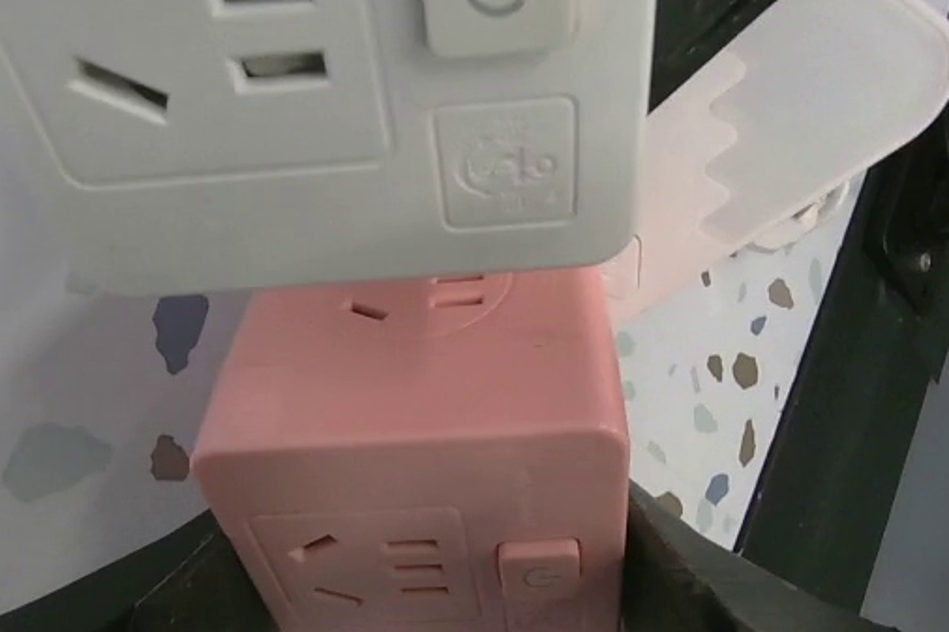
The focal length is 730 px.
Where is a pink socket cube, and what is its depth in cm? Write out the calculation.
Pixel: (419, 475)
Edge pixels: (202, 483), (629, 457)
Size in the image = √((629 - 202)² + (483 - 457)²) = 428 px
True size ≈ 5.5 cm
Distance = focal length · true size / size in the image = 730 · 5.5 / 428 = 9.4 cm
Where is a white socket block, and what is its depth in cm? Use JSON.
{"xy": [287, 83], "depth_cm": 6.4}
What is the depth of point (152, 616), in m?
0.084
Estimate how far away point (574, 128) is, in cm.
6.7
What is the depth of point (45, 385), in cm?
14.7
